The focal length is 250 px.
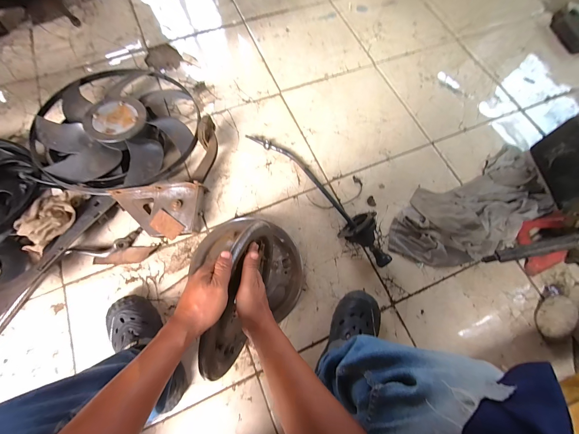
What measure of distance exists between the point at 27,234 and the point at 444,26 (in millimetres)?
1520

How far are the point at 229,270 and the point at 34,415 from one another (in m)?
0.26

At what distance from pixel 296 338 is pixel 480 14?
4.655ft

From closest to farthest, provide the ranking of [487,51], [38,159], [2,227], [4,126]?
[2,227] < [38,159] < [4,126] < [487,51]

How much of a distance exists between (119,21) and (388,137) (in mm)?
1089

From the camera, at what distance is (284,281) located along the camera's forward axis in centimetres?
67.3

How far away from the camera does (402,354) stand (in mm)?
352

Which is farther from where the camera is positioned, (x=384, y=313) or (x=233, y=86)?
(x=233, y=86)

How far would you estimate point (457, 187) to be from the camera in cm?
78.2

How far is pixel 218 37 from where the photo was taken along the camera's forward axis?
958mm

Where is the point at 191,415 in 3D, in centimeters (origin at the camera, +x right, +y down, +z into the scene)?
(-22.6, 45.6, 57.5)

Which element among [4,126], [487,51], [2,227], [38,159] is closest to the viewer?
[2,227]

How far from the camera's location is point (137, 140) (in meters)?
0.72

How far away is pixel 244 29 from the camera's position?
96.1 cm

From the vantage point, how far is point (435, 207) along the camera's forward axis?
0.74m

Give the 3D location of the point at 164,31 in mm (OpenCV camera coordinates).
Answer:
(-474, -703, 951)

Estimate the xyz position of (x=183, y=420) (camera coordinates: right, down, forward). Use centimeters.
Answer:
(-24.1, 46.4, 57.1)

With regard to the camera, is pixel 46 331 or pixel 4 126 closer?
pixel 46 331

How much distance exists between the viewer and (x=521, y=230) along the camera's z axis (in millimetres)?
691

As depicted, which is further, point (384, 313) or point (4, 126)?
point (4, 126)

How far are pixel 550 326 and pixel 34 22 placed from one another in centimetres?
192.0

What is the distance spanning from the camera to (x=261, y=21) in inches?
38.27

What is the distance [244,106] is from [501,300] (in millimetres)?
969
